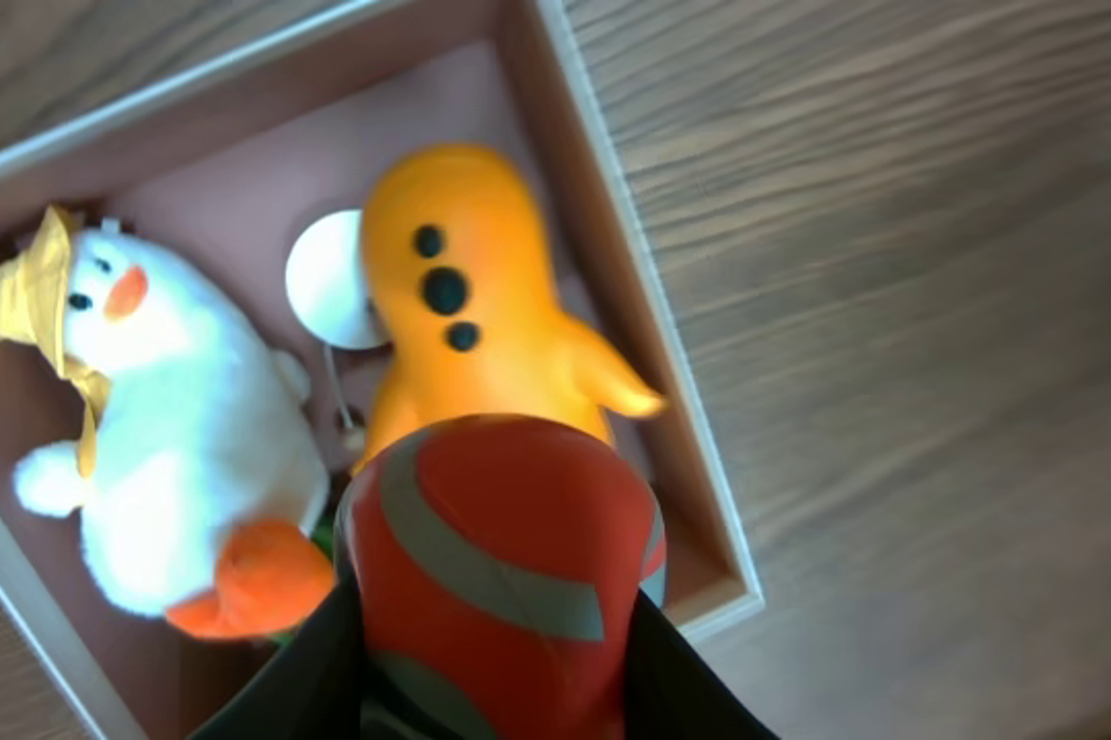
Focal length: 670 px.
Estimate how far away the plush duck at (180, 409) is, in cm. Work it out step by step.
Actual size: about 7.8 cm
Edges: (82, 519), (254, 328)
Size in the image = sqrt((254 - 82)^2 + (519 - 328)^2) = 257 px
Distance = focal length * actual size / size in the image = 670 * 7.8 / 257 = 20.3 cm
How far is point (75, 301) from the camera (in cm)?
20.4
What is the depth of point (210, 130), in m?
0.20
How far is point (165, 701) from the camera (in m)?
0.22
